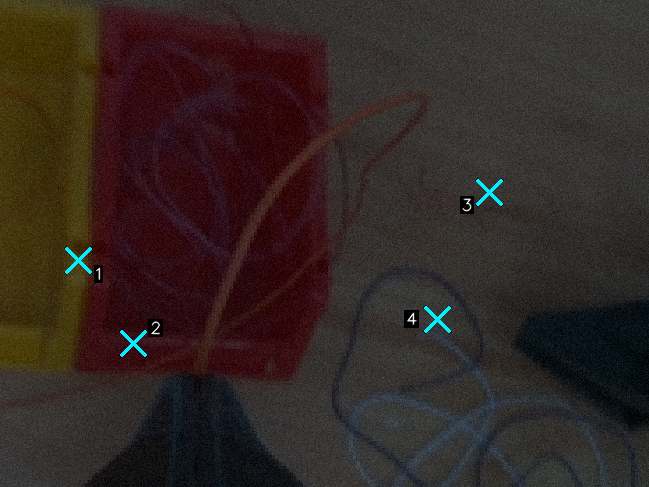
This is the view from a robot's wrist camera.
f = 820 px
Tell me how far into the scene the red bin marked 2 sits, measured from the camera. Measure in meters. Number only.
0.407
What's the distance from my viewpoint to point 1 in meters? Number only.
0.370
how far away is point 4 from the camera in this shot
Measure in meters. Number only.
0.529
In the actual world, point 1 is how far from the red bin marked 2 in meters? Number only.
0.059
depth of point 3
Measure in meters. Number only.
0.563
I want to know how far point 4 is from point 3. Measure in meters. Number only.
0.095
